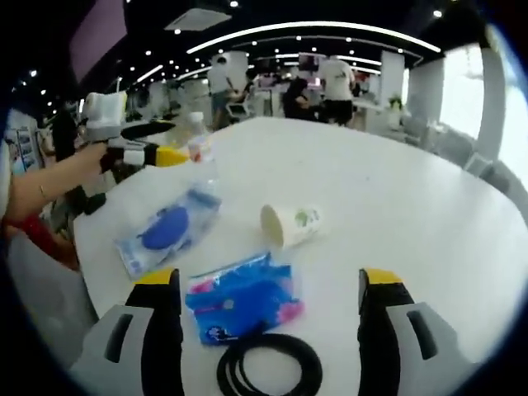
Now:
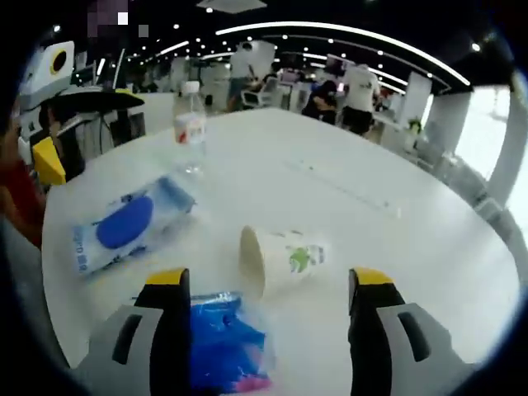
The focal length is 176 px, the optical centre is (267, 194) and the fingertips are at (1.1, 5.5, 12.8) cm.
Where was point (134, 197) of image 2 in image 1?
[168, 209]
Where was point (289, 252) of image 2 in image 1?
[293, 215]
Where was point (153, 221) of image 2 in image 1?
[192, 221]
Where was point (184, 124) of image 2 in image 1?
[197, 147]
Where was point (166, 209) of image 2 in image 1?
[199, 211]
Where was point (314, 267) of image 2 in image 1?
[313, 223]
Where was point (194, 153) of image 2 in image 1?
[209, 167]
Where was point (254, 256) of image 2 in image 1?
[273, 221]
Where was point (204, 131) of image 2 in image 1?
[212, 149]
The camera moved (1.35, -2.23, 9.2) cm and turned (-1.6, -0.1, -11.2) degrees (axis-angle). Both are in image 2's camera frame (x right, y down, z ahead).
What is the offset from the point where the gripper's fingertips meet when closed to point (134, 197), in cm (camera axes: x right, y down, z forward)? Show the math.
Same point in image 1: (168, 209)
Lens distortion: too large to triangulate
Depth by eye ≈ 22.3 cm
Right of the camera ≈ -21.3 cm
Down from the camera ≈ 0.5 cm
Offset = (right, down, depth) - fingertips = (-21.3, 0.5, 22.3) - (1.1, 5.5, 12.8) = (-22.4, -5.0, 9.5) cm
Between the fingers? no
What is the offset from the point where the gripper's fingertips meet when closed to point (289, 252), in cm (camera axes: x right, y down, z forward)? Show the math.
Same point in image 1: (293, 215)
Lens distortion: too large to triangulate
Depth by eye ≈ 13.9 cm
Right of the camera ≈ 1.8 cm
Down from the camera ≈ 4.8 cm
Offset = (right, down, depth) - fingertips = (1.8, 4.8, 13.9) - (1.1, 5.5, 12.8) = (0.7, -0.7, 1.1) cm
Between the fingers? maybe
